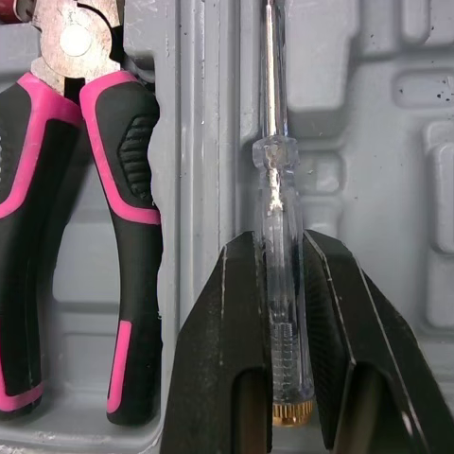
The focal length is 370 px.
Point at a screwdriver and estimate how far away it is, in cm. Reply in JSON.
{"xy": [279, 229], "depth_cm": 9.9}
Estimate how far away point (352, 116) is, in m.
0.105
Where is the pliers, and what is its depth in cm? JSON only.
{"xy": [40, 118], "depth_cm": 10.4}
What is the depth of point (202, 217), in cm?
9.9
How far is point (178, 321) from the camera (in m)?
0.102
